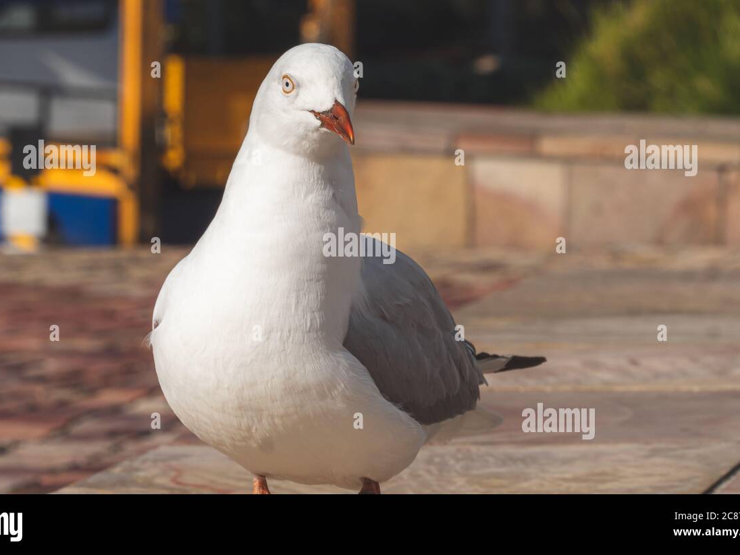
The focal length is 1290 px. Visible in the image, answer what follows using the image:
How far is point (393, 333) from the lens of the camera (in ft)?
9.07

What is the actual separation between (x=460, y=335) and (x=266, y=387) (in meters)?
0.75

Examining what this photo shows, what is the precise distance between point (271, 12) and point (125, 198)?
559 cm

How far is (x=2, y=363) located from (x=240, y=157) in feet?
10.9

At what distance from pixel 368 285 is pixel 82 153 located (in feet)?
31.4

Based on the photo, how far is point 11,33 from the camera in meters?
13.9

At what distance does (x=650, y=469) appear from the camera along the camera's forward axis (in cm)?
341

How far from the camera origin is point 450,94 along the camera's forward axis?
16.3 meters

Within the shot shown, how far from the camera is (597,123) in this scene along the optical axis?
9421 millimetres

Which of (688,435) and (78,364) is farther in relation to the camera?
(78,364)

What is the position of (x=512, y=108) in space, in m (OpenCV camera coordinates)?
(1.43, -1.70, 12.97)

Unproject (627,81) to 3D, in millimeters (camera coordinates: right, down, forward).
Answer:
(2354, -1792, 11770)

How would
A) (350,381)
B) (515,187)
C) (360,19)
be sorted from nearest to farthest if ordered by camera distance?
(350,381)
(515,187)
(360,19)

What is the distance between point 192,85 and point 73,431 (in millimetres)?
9085

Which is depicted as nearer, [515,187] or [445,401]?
[445,401]

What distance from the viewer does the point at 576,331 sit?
5449mm

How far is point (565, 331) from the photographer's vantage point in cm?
544

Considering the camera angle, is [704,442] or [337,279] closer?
[337,279]

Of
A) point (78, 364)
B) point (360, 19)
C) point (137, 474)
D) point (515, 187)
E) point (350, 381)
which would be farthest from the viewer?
point (360, 19)

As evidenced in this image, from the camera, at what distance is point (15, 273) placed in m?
8.76

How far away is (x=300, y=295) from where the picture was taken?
2.52 m

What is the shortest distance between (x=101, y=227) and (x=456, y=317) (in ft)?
22.5

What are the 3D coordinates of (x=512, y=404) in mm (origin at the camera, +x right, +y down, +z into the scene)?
(466, 415, 4199)
